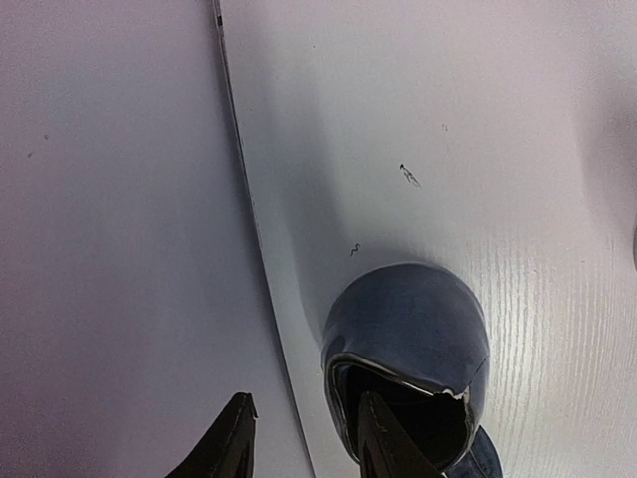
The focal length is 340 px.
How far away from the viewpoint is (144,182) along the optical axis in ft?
0.400

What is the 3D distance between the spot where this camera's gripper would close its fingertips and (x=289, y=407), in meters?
0.141

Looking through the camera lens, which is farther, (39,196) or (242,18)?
(242,18)

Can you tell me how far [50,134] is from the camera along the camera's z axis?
79 millimetres

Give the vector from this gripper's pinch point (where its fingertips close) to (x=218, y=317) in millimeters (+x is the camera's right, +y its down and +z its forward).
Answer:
(-44, -12, 66)

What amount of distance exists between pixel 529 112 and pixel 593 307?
0.410 feet

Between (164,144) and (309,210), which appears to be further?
(309,210)

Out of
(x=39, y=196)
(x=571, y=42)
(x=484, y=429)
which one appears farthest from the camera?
(x=484, y=429)

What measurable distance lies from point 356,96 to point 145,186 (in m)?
0.119

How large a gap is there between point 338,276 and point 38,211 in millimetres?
153

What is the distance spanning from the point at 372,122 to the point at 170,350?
0.149 metres

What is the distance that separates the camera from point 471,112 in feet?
0.525

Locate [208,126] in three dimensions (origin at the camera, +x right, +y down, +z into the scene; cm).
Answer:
(-5.5, -5.9, 17.5)

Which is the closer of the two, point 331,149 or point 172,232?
point 172,232

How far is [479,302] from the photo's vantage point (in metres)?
0.173

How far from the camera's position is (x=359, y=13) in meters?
0.166

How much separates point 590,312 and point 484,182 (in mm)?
111

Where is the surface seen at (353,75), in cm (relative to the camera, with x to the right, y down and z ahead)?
(2.5, -8.8, 17.3)

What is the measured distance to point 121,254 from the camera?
10.5 centimetres

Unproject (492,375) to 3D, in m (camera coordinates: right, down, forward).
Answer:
(0.114, 0.088, 0.176)

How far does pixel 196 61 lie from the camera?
16.9 cm

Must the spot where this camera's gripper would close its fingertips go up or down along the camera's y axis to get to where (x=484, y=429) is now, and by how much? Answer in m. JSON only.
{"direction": "down", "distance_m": 0.079}

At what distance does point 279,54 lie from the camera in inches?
7.16

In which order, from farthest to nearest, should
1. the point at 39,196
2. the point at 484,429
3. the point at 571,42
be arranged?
the point at 484,429, the point at 571,42, the point at 39,196

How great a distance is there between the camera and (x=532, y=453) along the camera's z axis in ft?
0.570

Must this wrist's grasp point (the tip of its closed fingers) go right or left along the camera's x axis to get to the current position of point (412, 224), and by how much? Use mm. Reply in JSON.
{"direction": "right", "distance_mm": 56}

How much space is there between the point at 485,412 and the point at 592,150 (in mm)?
175
